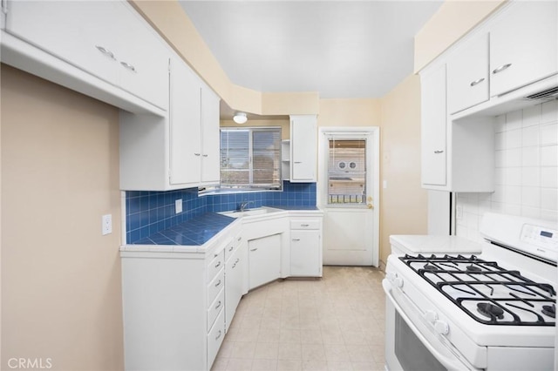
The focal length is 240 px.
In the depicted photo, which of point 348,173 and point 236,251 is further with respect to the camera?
point 348,173

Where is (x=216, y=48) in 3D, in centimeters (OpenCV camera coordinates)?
(-55, -121, 209)

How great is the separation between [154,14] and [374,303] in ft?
9.80

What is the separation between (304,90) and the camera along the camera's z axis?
122 inches

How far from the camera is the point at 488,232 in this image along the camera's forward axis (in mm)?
1378

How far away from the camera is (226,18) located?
1691 mm

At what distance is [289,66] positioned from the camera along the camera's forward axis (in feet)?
7.97

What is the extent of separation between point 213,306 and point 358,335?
1.25 meters

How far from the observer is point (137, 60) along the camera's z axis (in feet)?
3.85

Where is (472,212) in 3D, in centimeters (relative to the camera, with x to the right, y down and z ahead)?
(140, 20, 171)

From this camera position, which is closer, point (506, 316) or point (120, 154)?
point (506, 316)

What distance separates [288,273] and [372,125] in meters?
2.40

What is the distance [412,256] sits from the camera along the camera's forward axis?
1501 millimetres

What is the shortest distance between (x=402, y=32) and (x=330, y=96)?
1.53 meters

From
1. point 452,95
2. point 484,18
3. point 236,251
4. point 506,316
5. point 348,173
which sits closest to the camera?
point 506,316

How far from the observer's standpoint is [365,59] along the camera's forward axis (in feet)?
7.51

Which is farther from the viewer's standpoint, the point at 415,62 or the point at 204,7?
the point at 415,62

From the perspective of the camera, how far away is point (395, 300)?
123cm

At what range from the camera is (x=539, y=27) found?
986mm

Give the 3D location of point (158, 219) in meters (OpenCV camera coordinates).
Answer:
(-0.95, 0.27, 1.86)

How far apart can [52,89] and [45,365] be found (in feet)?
3.93

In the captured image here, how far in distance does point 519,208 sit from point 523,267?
0.35m

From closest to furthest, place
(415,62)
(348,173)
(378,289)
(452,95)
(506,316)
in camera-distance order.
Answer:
(506,316), (452,95), (415,62), (378,289), (348,173)
